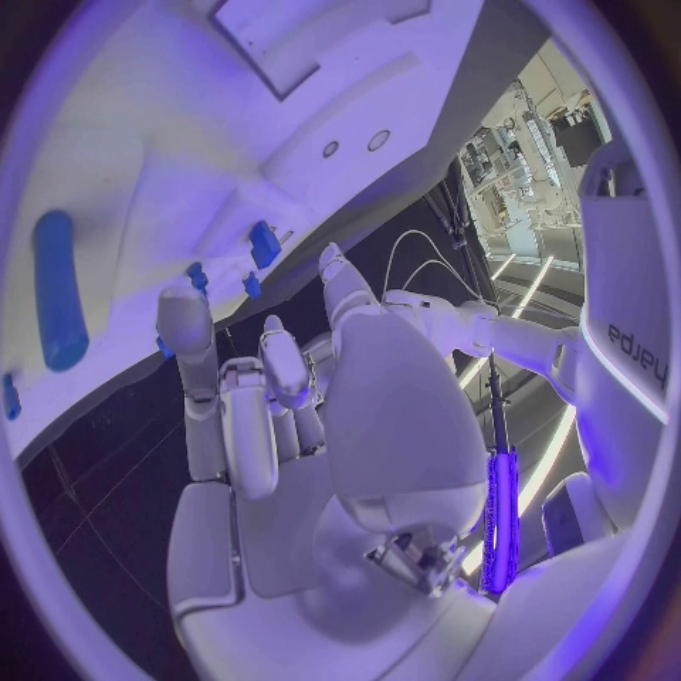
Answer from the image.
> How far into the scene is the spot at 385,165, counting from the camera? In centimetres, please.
18.0 cm
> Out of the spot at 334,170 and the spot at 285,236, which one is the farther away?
the spot at 285,236
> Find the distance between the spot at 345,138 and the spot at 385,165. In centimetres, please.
10.5 cm
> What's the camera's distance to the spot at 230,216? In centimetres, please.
10.7 cm
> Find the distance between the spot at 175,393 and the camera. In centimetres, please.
61.0 cm
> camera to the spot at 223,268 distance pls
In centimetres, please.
17.1 cm
